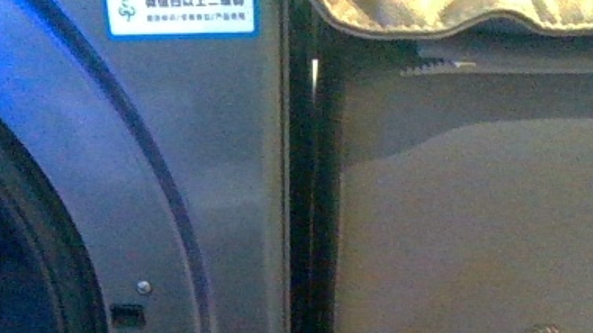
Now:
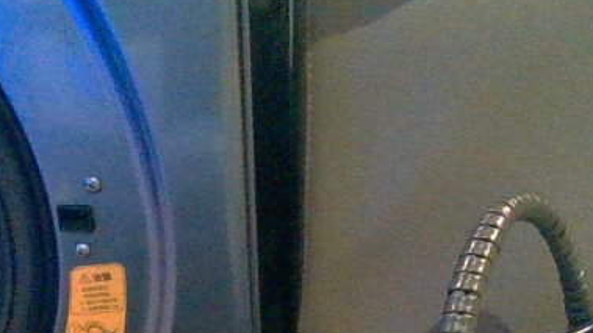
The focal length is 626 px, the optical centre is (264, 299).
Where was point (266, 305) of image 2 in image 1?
out of view
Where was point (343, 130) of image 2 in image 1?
[371, 241]
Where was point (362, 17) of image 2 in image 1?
[390, 149]
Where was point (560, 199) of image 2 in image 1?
[569, 302]
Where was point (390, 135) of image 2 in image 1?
[414, 246]
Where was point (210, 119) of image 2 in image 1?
[252, 239]
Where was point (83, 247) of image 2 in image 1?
out of view
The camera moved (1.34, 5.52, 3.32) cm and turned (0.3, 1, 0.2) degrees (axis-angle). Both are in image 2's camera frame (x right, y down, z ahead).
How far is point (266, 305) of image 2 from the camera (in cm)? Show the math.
In image 1: out of view, so can't triangulate
Depth by eye ≈ 37.3 cm
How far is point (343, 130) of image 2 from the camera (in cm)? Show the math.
In image 1: (371, 241)
Lens distortion: small
With the camera's turn undone = (371, 241) rotated by (-0.3, -1, -0.2) degrees = (360, 244)
Disparity in y = 244 − 130 = 114 px
Pixels from centre = 244 − 299 = -55 px
Depth = (focal length × move down − pixels from centre × move ahead) ÷ disparity = (626 × 5.52 − (-55) × 3.32) ÷ 114 = (3455.52 − (-182.6)) ÷ 114 = 3638.12 ÷ 114 = 31.9 cm
